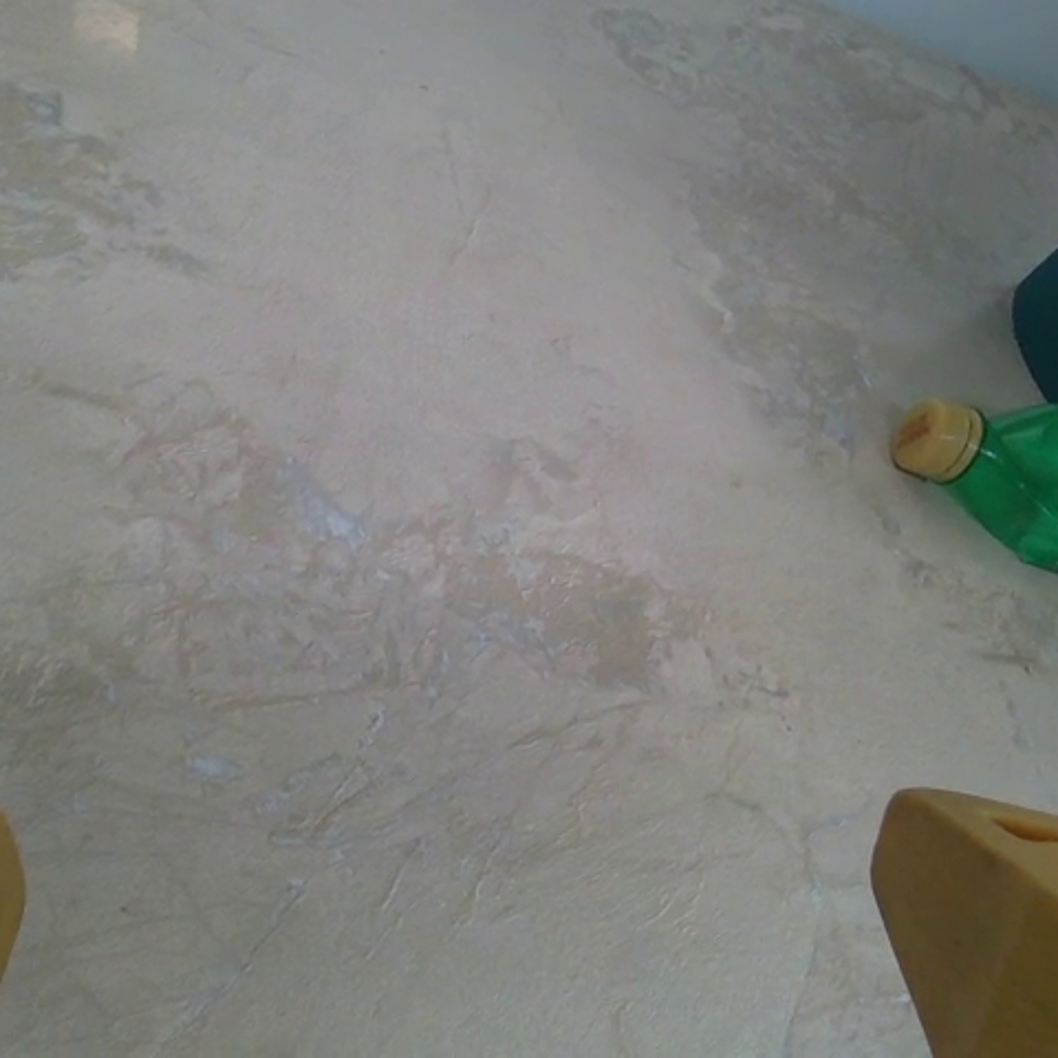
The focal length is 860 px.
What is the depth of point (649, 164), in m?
0.40
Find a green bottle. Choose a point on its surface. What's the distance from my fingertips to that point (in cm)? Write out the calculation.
Where the fingertips would meet: at (439, 837), depth ≈ 9.4 cm
Green bottle: at (1050, 474), depth ≈ 33.3 cm
Forward = object depth - fingertip depth = 33.3 - 9.4 = 23.9 cm
Right of the fingertips ≈ 24.1 cm
Down from the fingertips ≈ -5.3 cm
Distance = sqrt(forward^2 + right^2 + down^2) = sqrt(23.9^2 + 24.1^2 + (-5.3)^2) = 34.4 cm
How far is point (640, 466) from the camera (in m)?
0.30
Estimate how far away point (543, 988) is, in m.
0.20
